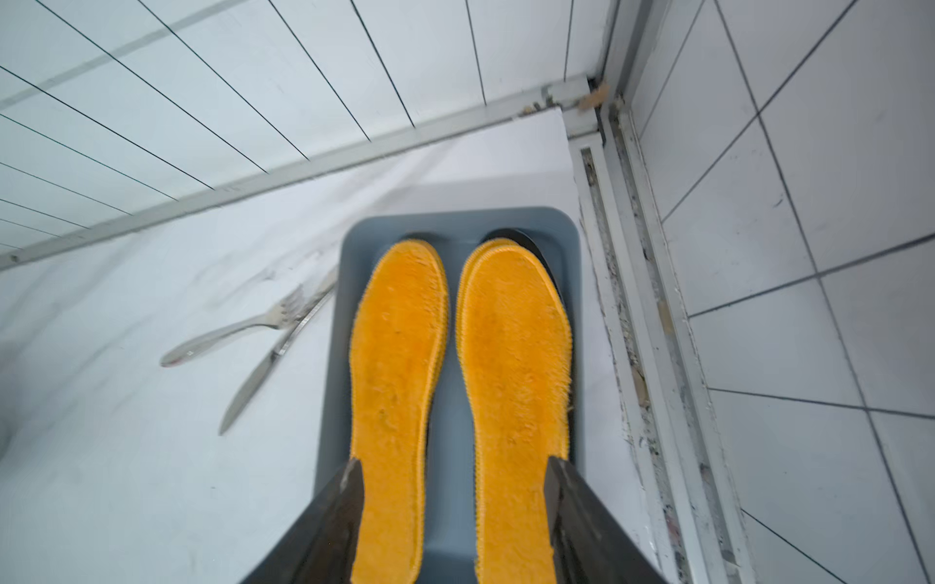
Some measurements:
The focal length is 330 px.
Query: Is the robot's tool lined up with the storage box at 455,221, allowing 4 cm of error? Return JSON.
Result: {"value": true}
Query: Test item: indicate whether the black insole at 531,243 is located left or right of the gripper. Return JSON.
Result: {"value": "right"}
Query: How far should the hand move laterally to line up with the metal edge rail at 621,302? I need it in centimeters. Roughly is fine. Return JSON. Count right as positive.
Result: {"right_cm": 13}
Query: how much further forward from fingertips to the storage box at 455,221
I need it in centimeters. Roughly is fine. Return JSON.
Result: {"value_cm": 20}
